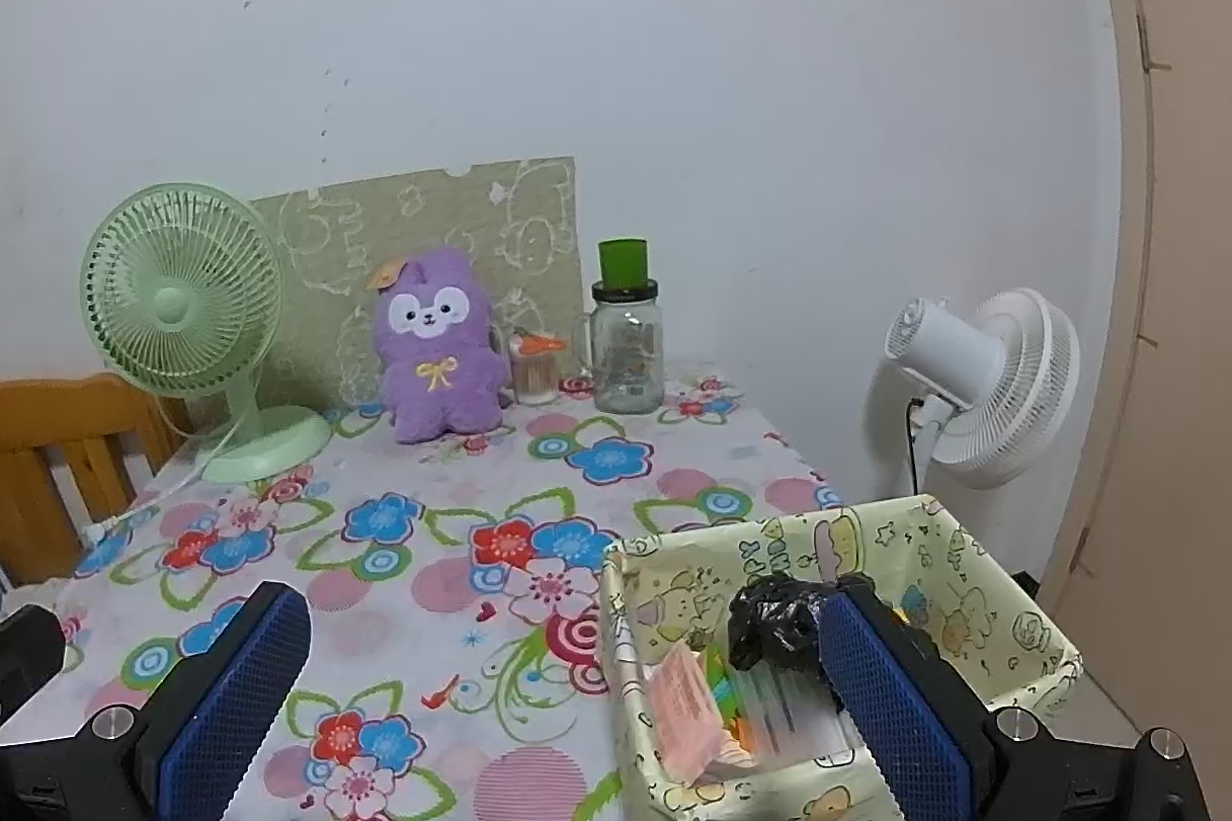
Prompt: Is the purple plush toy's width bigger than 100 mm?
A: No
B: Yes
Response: B

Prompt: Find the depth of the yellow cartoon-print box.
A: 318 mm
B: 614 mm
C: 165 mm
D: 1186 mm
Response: A

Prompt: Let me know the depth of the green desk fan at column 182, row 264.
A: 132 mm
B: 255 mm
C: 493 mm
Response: C

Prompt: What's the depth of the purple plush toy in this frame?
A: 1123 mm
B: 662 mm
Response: B

